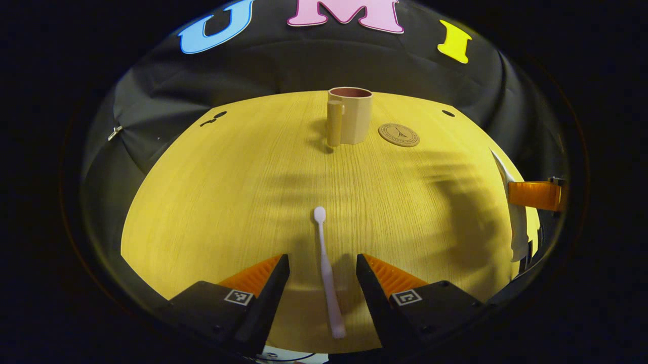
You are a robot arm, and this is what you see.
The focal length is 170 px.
### Tell me the depth offset from point (x=430, y=185) to point (x=297, y=141).
3.3 inches

### i need the depth for point (x=368, y=158)
10.2 inches

### Tell me which of point (x=294, y=70) and point (x=260, y=252) is more distant from the lens.
point (x=294, y=70)

### If I'm looking through this camera, how far away is point (x=420, y=218)?
7.2 inches

### How far does the camera sit from point (x=204, y=261)?
5.9 inches

